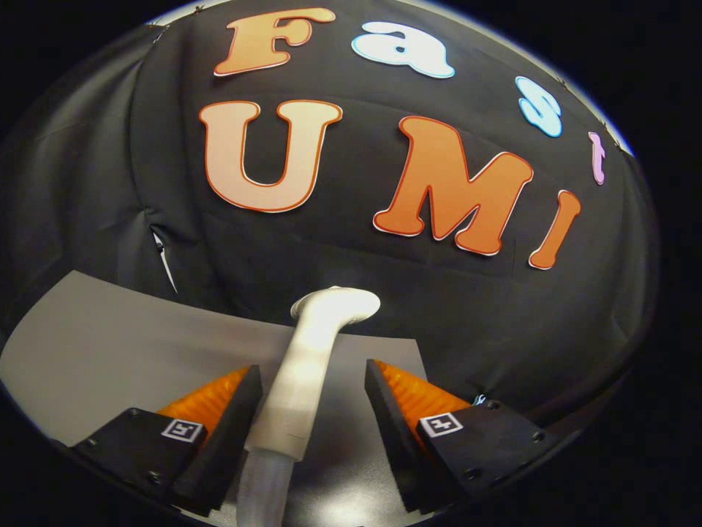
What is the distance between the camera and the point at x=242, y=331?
0.207 m

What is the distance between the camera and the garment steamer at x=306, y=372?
0.140 m

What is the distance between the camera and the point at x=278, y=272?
0.648 m

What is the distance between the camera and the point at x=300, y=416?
0.110 m

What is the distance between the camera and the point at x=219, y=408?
0.078 m

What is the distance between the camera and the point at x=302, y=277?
0.649 m

